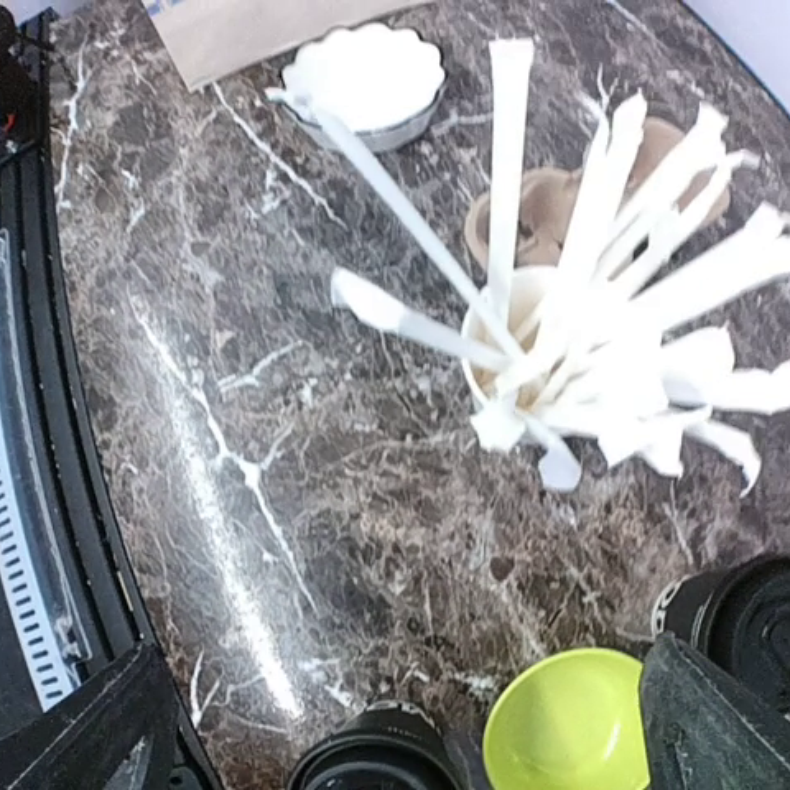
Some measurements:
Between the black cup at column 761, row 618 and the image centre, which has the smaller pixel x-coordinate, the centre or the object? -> The centre.
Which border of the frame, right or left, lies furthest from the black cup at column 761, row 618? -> Left.
